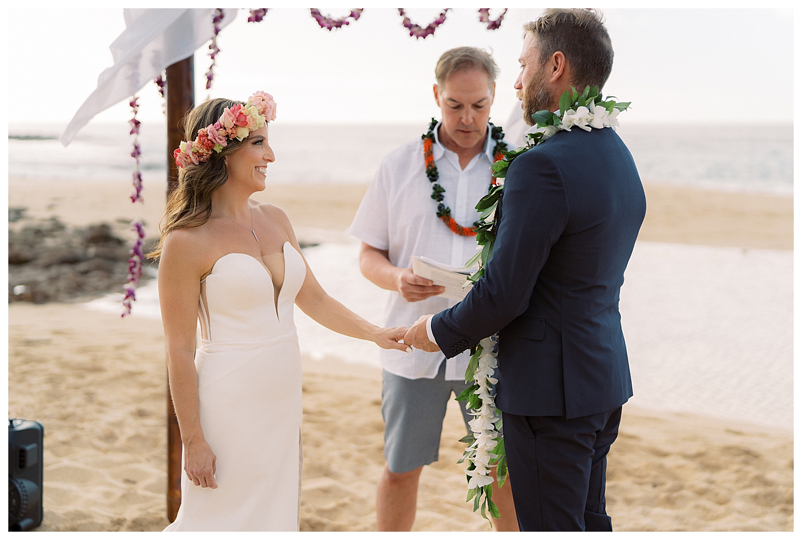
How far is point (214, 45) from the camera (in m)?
2.80
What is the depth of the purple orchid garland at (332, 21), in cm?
279.9
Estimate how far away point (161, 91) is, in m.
2.93
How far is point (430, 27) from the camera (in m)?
2.93
